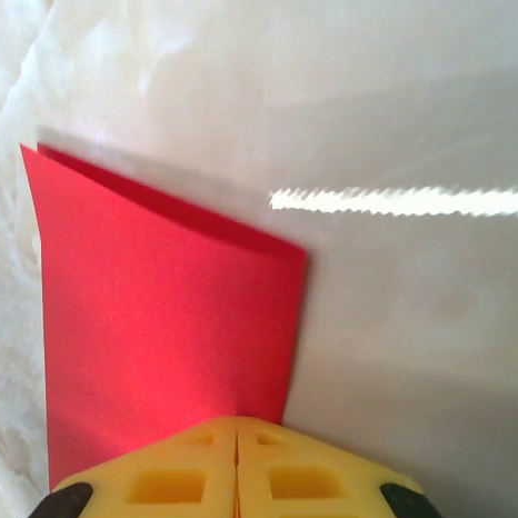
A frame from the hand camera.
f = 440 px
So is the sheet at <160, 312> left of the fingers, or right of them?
Easy: left.
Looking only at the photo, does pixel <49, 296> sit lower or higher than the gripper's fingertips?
Pixel <49, 296> is higher in the photo.
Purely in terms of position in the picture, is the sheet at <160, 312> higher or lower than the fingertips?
The sheet at <160, 312> is higher in the picture.
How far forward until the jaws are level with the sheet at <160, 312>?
0.019 m.
